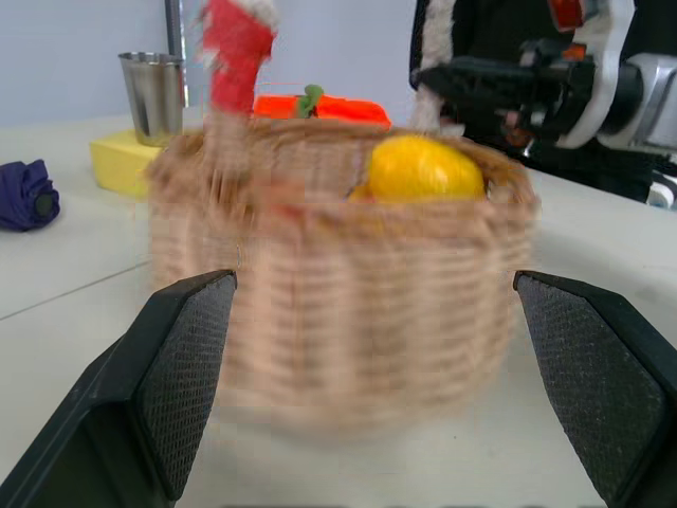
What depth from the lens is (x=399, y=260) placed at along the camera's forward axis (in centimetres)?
15.0

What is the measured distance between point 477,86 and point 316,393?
8.33 inches

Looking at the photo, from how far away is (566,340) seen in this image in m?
0.082

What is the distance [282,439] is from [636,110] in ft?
0.976

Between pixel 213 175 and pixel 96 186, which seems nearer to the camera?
pixel 213 175

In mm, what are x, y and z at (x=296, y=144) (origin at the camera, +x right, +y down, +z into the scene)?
(-30, -80, 302)

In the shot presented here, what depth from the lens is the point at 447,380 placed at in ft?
0.662

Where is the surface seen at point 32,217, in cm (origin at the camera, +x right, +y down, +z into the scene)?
(-26.1, -3.2, 35.5)

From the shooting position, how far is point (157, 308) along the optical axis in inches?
2.91

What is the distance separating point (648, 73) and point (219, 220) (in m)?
0.291

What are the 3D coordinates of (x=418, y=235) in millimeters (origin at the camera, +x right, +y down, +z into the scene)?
(29, -7, 149)

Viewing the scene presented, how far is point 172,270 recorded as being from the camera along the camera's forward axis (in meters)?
0.185

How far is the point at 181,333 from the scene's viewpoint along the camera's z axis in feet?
0.236

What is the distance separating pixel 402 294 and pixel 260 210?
2.42 inches

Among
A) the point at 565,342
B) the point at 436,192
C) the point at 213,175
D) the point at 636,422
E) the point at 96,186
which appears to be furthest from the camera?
the point at 96,186

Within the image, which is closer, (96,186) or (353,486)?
(353,486)

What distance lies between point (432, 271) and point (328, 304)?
0.135 ft

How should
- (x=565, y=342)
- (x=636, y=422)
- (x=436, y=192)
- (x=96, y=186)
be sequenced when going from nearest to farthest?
1. (x=636, y=422)
2. (x=565, y=342)
3. (x=436, y=192)
4. (x=96, y=186)

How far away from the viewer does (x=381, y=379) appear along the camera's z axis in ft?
0.577

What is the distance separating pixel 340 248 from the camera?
0.142 metres

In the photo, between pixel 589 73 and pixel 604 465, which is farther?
pixel 589 73

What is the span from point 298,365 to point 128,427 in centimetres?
10.9

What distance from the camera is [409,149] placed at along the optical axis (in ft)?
0.753
